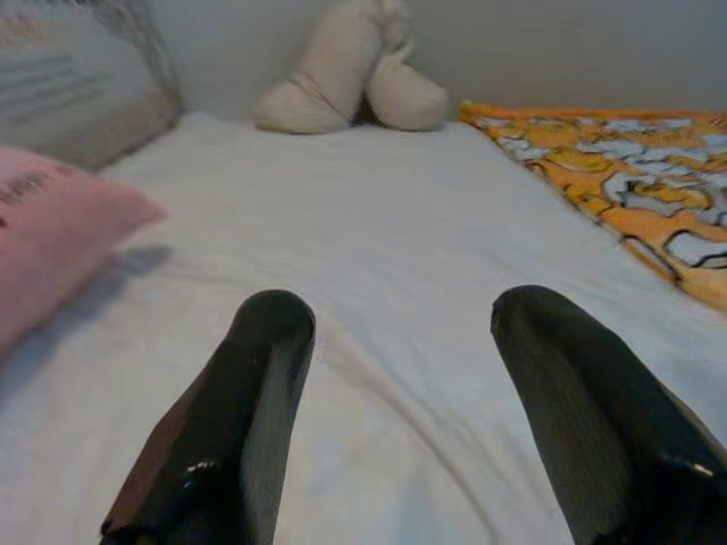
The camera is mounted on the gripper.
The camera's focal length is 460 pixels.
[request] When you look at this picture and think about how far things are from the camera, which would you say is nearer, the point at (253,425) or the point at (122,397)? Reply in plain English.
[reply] The closer one is the point at (253,425).
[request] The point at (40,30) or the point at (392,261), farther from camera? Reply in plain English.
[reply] The point at (40,30).
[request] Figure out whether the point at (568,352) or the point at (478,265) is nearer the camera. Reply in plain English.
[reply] The nearer one is the point at (568,352).
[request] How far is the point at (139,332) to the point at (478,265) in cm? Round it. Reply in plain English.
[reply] The distance is about 36 cm.
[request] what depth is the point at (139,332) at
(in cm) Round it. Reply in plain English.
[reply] About 41 cm from the camera.
